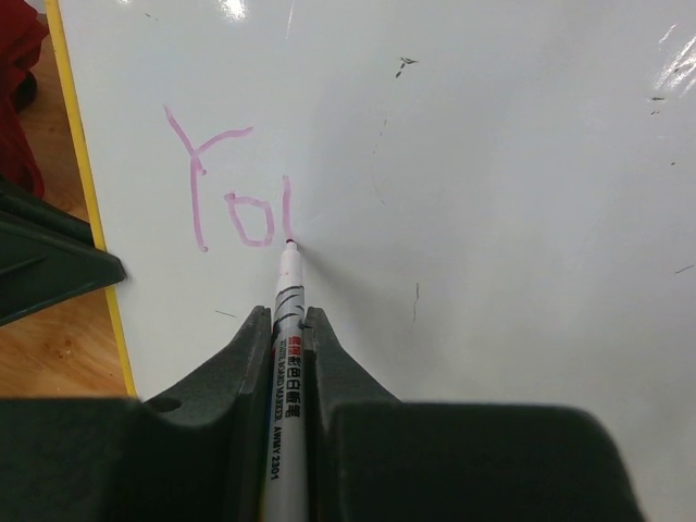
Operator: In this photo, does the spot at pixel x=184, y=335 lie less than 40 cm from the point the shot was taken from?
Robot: yes
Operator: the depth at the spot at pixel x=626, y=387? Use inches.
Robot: 7.3 in
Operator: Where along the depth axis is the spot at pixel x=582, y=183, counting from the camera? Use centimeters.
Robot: 15.4 cm
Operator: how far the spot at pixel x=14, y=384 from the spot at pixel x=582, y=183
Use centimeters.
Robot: 39.7 cm
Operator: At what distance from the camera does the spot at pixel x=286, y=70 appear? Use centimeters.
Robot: 16.1 cm
